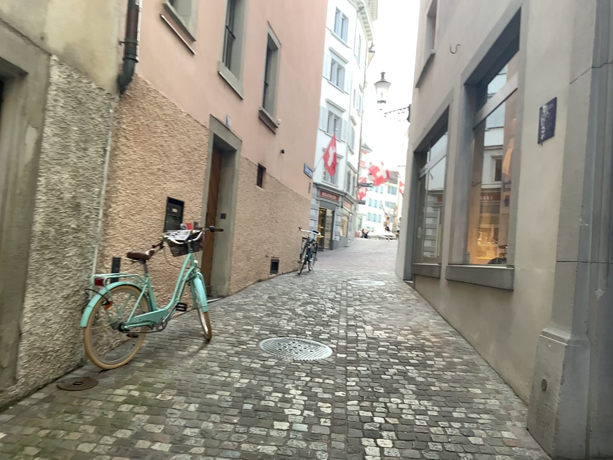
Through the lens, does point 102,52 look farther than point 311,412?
Yes

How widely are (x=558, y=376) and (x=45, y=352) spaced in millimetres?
3246

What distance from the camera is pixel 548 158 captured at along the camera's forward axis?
11.7 ft

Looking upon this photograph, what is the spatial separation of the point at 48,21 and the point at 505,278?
3.93 metres

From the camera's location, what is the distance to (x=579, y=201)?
302 centimetres

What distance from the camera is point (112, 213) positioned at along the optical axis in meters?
4.22

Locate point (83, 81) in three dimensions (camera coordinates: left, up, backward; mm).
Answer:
(1556, 1062, -3645)

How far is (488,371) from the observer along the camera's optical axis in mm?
4289

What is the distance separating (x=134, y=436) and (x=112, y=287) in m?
1.40

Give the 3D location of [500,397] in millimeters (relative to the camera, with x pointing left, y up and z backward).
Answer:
(-1445, -1217, -3709)

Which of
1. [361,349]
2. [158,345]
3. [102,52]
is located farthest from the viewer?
[361,349]

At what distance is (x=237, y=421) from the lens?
309 cm

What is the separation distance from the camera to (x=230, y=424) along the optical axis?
305cm

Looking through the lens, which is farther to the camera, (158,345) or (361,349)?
(361,349)

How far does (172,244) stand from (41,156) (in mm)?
1701

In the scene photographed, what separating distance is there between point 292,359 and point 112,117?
2502mm

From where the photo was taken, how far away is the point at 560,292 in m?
3.14

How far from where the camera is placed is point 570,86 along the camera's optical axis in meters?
3.34

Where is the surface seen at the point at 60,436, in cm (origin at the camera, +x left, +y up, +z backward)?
(130, -110, -274)

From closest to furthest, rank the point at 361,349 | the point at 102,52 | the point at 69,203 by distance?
the point at 69,203 < the point at 102,52 < the point at 361,349

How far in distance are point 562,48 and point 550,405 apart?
2362 millimetres

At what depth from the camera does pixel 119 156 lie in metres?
4.23

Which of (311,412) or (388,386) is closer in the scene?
(311,412)
